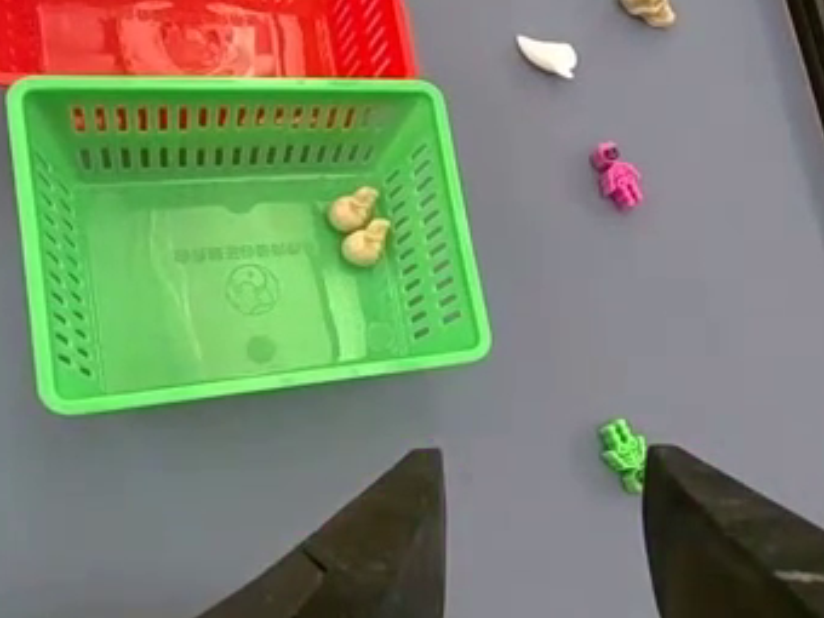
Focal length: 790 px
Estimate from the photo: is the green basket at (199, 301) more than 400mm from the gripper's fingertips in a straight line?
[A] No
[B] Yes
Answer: A
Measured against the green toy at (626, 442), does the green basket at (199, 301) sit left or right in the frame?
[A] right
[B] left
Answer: B
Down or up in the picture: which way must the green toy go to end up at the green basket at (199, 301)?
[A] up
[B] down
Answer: A
